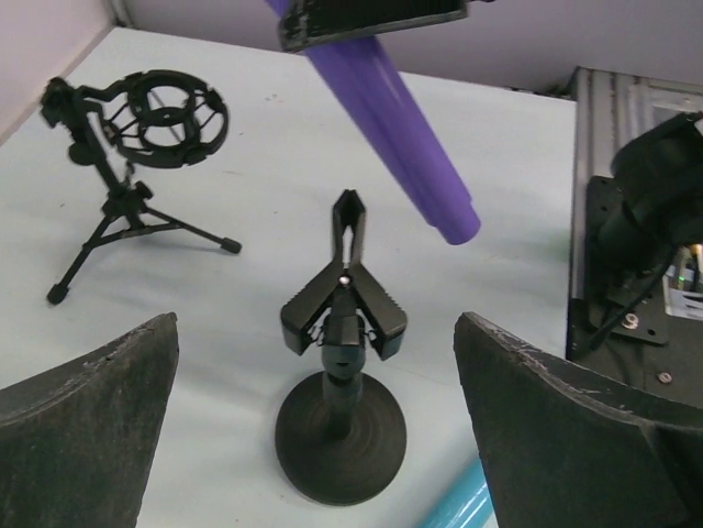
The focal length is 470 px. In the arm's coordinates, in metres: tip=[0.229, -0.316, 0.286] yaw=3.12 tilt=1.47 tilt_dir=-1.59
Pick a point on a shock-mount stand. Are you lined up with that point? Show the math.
Shock-mount stand: at (69, 103)
Going straight down, the gripper lands at: (336, 481)
Gap right in the picture ≈ -0.198 m
Gap up in the picture ≈ 0.241 m
Picture right, in the arm's axes = (cos(yaw), sin(yaw)) = (cos(3.12), sin(3.12)) = (-1.000, 0.022)
Picture up, in the arm's axes = (-sin(yaw), cos(yaw)) = (-0.022, -1.000)
Move = gap right · picture right + gap up · picture up = -0.198 · (-1.000, 0.022) + 0.241 · (-0.022, -1.000) = (0.193, -0.245) m
New position = tip + move = (0.229, -0.316) + (0.193, -0.245) = (0.422, -0.561) m
Distance to move = √(0.193² + (-0.245)²) = 0.312 m
Lined up (within 0.02 m)? 0.312 ≥ 0.02, so no
